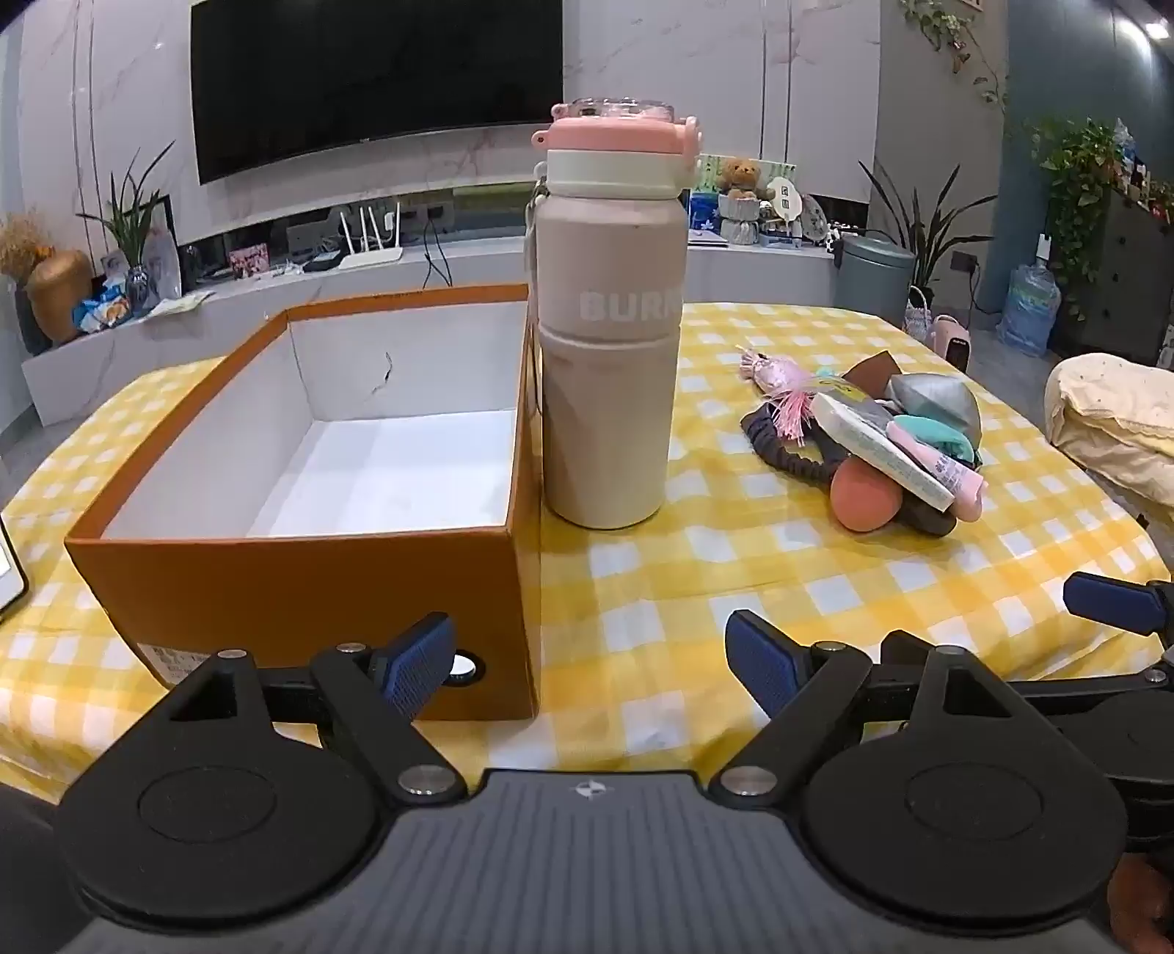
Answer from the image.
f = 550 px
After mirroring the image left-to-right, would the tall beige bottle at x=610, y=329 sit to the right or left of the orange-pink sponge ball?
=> right
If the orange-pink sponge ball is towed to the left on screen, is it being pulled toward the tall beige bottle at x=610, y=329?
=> yes
